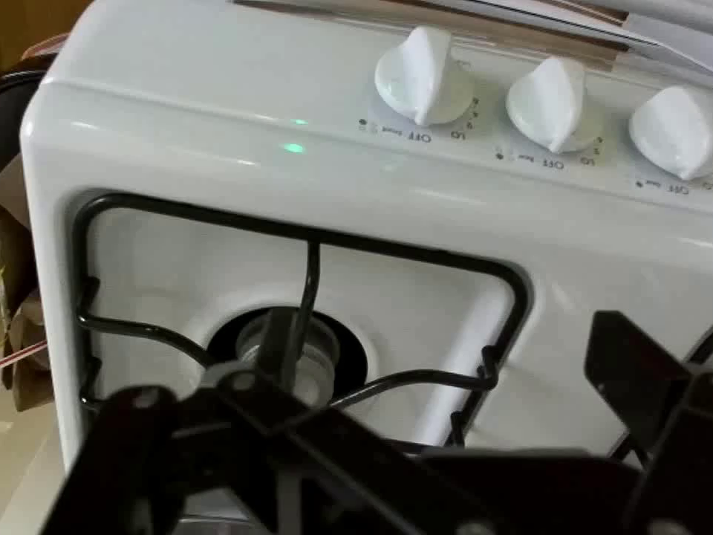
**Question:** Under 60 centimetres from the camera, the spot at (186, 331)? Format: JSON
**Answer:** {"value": true}

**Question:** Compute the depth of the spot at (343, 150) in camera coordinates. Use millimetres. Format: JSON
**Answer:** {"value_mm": 260}

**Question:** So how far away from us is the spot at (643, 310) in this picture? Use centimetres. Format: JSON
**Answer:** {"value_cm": 29.3}

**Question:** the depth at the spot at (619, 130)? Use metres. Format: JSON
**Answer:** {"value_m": 0.304}

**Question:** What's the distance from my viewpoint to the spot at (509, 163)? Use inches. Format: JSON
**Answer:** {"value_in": 10.9}

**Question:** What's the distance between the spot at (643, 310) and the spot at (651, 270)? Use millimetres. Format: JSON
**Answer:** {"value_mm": 27}

